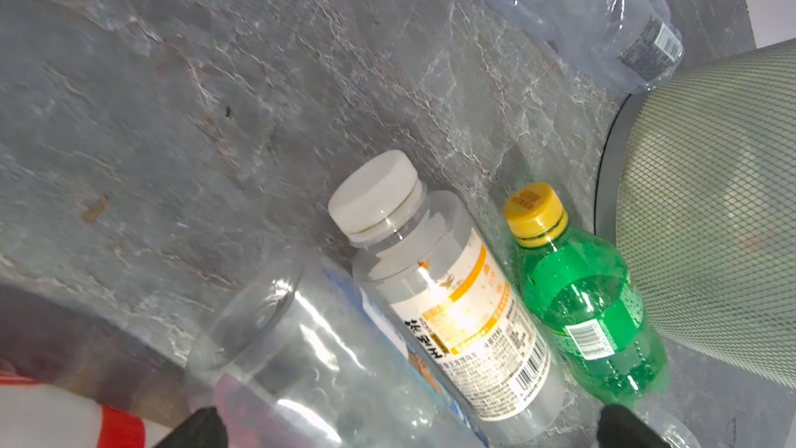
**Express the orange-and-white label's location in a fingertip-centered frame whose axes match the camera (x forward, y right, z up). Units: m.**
(0.060, 0.019, 0.015)

